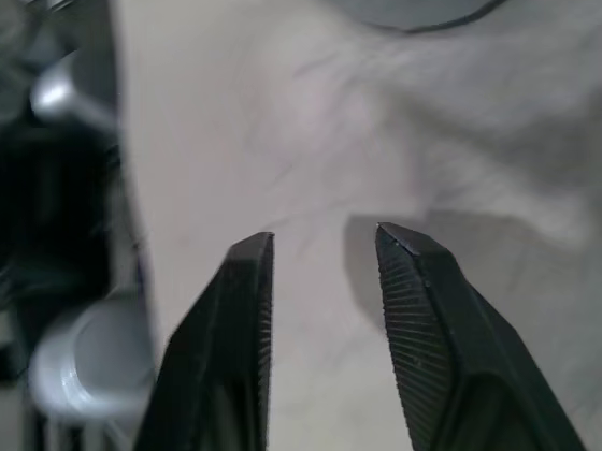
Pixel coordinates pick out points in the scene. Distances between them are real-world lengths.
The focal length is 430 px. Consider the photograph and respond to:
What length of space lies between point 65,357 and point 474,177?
31.6 cm

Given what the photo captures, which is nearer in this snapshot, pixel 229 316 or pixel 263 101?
pixel 229 316

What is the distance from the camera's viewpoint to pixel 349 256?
142mm

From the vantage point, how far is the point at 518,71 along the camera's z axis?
14.2 centimetres

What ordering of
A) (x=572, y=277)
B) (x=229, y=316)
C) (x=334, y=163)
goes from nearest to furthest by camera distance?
1. (x=229, y=316)
2. (x=572, y=277)
3. (x=334, y=163)

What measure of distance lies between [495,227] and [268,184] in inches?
3.15

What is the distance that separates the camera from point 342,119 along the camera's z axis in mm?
160

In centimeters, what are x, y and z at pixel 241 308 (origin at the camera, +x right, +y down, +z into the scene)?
(-1.0, 1.3, 6.8)

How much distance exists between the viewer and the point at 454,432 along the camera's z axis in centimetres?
6.3

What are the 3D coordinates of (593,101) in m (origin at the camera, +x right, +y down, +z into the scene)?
(0.091, -0.039, 0.132)

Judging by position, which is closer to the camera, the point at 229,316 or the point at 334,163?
the point at 229,316

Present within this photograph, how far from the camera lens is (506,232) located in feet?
0.426

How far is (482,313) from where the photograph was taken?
6.7cm

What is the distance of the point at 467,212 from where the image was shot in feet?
0.442

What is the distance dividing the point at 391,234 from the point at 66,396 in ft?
1.049

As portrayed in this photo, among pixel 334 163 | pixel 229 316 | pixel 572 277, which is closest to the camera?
pixel 229 316

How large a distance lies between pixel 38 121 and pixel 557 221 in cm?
42.0

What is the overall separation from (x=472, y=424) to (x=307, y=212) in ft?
0.326

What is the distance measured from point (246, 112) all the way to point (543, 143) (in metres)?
0.110

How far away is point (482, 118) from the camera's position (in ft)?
0.467

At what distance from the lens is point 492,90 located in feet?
0.472

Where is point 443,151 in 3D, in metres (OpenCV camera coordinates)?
(0.048, -0.025, 0.143)

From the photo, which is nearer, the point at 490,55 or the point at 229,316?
the point at 229,316
